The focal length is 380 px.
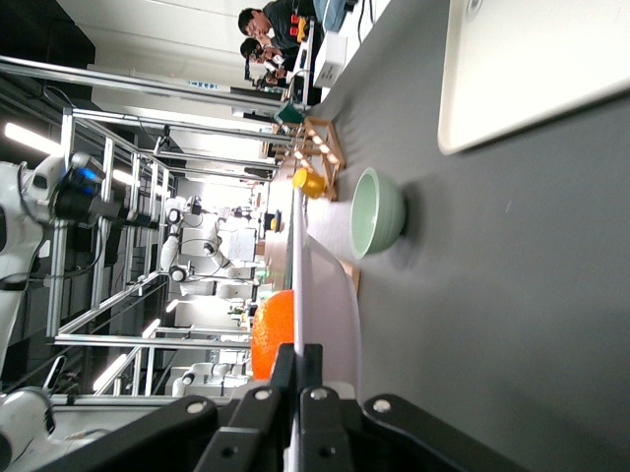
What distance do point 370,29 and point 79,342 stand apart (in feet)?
6.594

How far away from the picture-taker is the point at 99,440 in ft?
0.320

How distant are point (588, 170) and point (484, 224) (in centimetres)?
11.7

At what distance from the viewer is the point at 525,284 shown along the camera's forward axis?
12.18 inches

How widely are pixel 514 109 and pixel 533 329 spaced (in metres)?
0.191

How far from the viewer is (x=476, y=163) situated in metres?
0.395

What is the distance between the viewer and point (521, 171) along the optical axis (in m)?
0.328

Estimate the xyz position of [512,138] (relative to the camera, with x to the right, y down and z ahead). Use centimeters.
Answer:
(17.6, -9.0, 34.3)

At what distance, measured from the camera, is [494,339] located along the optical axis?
1.110 feet

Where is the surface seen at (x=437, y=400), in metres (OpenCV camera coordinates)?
(0.133, 0.182, 0.422)

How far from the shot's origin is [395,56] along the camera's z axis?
68.3 cm

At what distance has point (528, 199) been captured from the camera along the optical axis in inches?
12.40

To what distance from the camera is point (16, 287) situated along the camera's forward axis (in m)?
0.685

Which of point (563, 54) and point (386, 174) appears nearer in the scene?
point (563, 54)

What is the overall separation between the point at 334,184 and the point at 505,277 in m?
0.755

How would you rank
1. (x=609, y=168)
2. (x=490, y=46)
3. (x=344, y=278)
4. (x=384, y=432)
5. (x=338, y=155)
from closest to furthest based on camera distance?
(x=384, y=432) → (x=344, y=278) → (x=609, y=168) → (x=490, y=46) → (x=338, y=155)

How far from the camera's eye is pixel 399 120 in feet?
2.065

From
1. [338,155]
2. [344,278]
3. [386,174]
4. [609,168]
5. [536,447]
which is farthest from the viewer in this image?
[338,155]

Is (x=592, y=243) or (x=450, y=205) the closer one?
(x=592, y=243)

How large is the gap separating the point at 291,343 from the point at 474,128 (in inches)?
13.26

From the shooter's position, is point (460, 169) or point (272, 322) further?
point (460, 169)

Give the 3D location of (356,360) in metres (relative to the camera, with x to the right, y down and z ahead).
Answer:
(0.017, 0.055, 0.170)

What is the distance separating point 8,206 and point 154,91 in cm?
87.2
